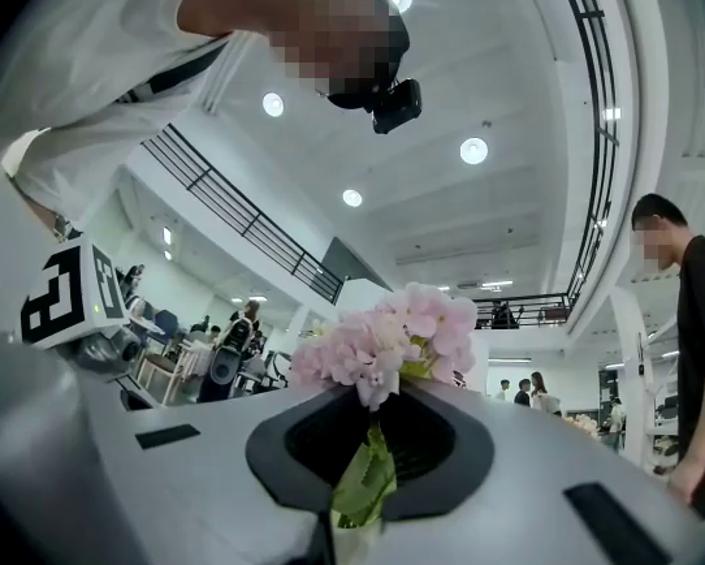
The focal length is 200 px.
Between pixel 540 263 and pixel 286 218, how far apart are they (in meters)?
7.98

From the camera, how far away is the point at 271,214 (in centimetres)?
468.4

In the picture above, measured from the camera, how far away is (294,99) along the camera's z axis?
3.66 metres

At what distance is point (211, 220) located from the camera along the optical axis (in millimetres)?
3572

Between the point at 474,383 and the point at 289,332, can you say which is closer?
the point at 474,383

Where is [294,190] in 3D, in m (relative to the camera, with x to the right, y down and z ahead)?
(-1.703, -2.604, 5.286)

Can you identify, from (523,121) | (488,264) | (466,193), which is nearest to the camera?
(523,121)

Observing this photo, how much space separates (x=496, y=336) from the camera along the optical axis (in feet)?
11.79

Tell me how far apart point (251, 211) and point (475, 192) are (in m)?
5.67

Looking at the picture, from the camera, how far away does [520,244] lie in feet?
15.89

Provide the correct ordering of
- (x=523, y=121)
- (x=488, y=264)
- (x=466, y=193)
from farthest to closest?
(x=488, y=264) > (x=466, y=193) > (x=523, y=121)

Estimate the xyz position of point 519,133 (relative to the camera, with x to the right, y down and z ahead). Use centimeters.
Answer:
(348.8, -322.8, 266.9)

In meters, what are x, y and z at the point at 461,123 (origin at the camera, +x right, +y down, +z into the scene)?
(2.241, -3.452, 3.100)

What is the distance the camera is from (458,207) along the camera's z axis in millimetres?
4893

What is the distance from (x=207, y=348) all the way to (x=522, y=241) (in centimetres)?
796.4

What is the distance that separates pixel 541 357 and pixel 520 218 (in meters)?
3.83

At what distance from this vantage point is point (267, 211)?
15.145 ft

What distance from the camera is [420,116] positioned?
10.873ft

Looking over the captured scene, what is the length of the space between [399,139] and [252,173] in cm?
373.0

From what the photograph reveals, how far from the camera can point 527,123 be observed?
240.8 cm

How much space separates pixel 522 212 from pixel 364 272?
5427mm

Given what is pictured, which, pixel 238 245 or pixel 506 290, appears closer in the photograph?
pixel 238 245

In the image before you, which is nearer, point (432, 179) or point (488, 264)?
point (432, 179)
